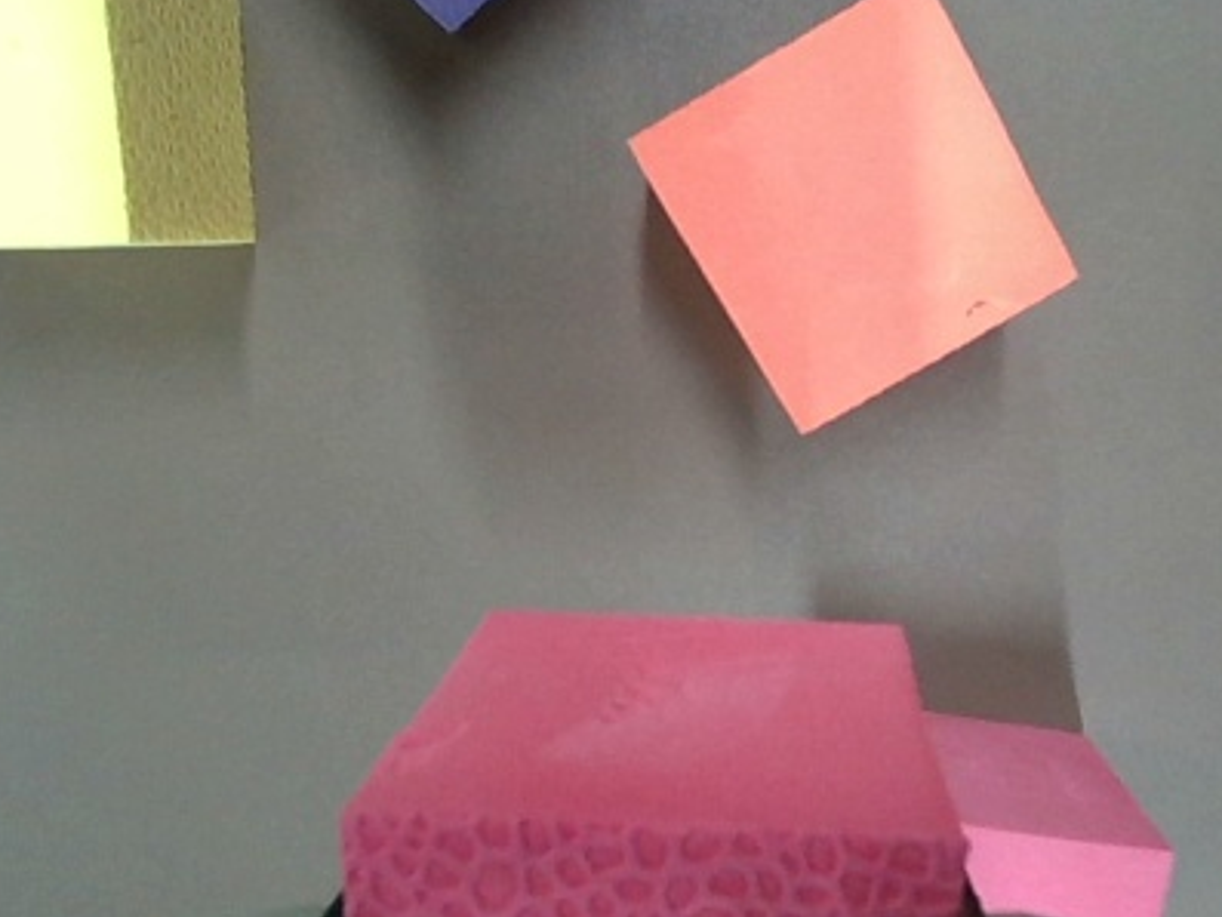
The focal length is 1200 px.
Please check if the orange block's width goes beyond 10 centimeters.
=> No
